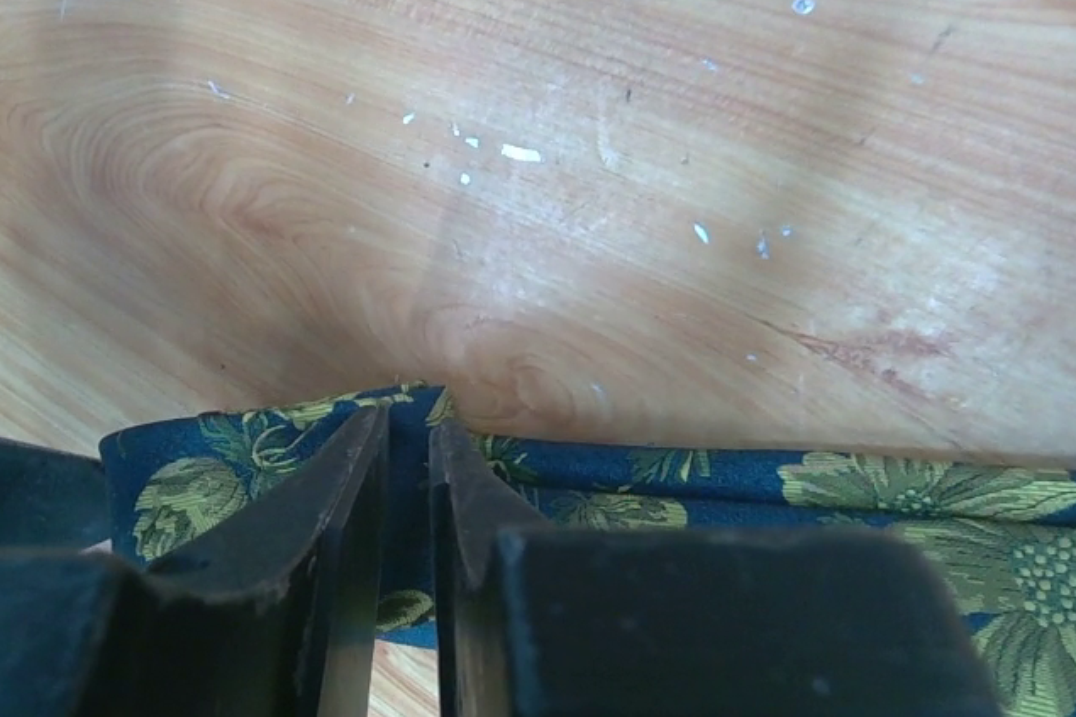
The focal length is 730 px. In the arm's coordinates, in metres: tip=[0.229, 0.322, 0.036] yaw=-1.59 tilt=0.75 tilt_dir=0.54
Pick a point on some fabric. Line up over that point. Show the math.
Fabric: pixel (1039, 536)
Where the gripper would land: (430, 408)
Error right in the image ≈ 0.109 m
Error up in the image ≈ -0.007 m
Image right, in the arm's axes = (cos(yaw), sin(yaw)) = (cos(-1.59), sin(-1.59)) = (-0.019, -1.000)
Image up, in the arm's axes = (-sin(yaw), cos(yaw)) = (1.000, -0.019)
Move = error right × image right + error up × image up = 0.109 × (-0.019, -1.000) + (-0.007) × (1.000, -0.019) = (-0.009, -0.109) m
Goal = tip + move = (0.229, 0.322) + (-0.009, -0.109) = (0.220, 0.213) m
Length of the move = √((-0.009)² + (-0.109)²) = 0.109 m
Lined up before moving (within 0.02 m)? 0.109 ≥ 0.02, so no
